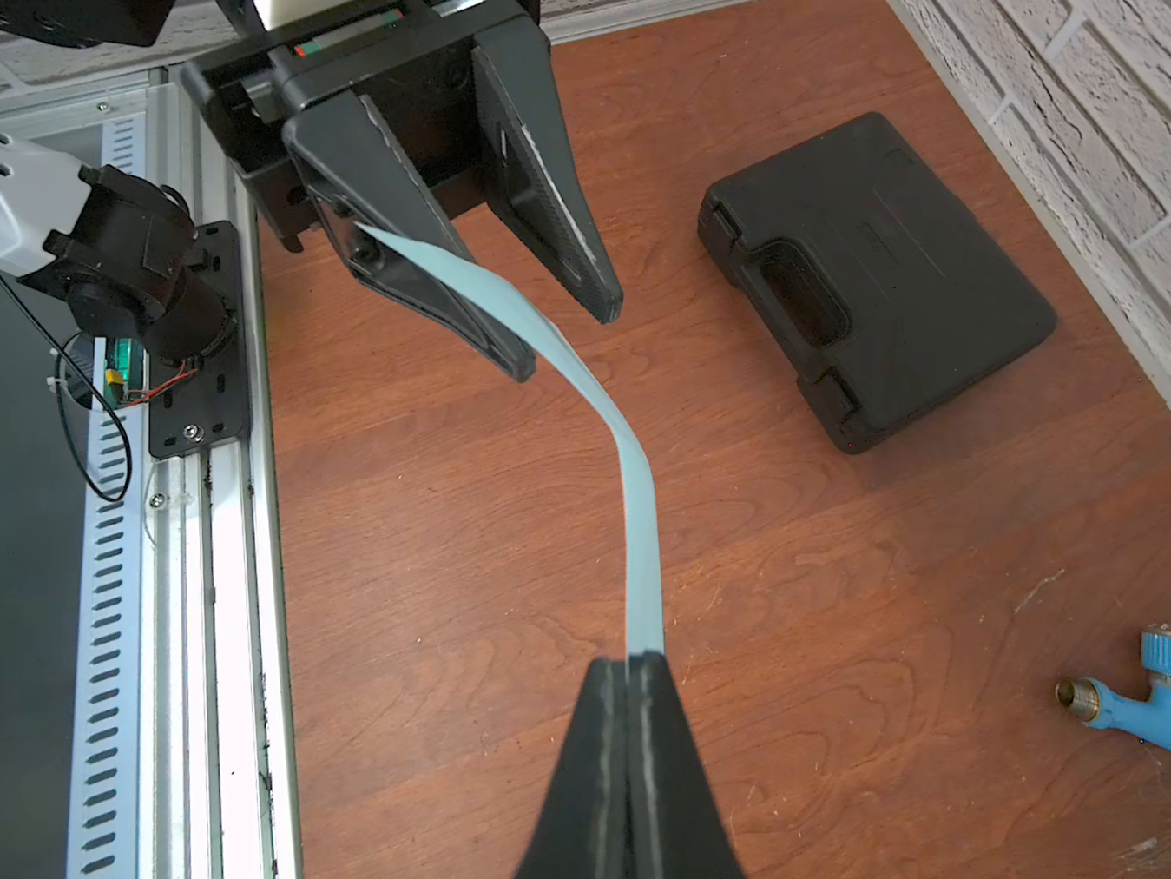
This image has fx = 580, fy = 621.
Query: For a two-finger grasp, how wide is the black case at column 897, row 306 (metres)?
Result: For the black case at column 897, row 306, the width is 0.188 metres.
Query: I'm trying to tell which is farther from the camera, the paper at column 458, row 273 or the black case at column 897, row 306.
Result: Between the paper at column 458, row 273 and the black case at column 897, row 306, the greater distance from the camera belongs to the black case.
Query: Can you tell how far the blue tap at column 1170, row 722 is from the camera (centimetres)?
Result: In this image, the depth of the blue tap at column 1170, row 722 is roughly 38.0 centimetres.
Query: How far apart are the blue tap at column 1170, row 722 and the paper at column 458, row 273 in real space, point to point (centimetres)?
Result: The real-world distance between the blue tap at column 1170, row 722 and the paper at column 458, row 273 is approximately 51.6 centimetres.
